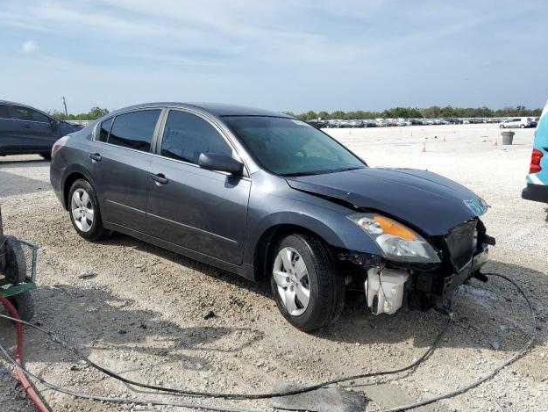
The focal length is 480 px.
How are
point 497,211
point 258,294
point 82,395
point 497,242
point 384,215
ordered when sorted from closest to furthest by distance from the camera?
point 82,395 < point 384,215 < point 258,294 < point 497,242 < point 497,211

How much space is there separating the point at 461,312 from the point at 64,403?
3051 millimetres

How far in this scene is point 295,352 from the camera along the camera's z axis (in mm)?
3357

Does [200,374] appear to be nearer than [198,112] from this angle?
Yes

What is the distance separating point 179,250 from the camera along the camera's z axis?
439 cm

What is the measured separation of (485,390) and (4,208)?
720 cm

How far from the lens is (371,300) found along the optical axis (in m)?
3.28

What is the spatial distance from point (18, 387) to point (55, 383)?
201 mm

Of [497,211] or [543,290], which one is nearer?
[543,290]

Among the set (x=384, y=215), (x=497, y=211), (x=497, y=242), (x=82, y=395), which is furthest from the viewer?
(x=497, y=211)

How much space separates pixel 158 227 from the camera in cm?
451

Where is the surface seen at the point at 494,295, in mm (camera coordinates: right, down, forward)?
(2009, 813, 4337)

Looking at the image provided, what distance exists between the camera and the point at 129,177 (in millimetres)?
4736

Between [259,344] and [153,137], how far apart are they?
2353 millimetres

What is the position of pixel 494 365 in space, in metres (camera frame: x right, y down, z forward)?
(1.49, 1.08, 3.22)

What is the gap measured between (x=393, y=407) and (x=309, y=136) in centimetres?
276

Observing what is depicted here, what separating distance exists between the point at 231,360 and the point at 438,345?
4.95ft

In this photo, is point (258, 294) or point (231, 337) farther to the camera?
point (258, 294)

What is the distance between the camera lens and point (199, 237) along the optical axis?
13.5 ft

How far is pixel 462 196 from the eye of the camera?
3.93 m

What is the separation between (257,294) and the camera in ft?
14.0

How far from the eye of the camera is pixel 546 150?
6.76m

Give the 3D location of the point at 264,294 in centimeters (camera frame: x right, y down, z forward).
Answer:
(-9, 80, 427)
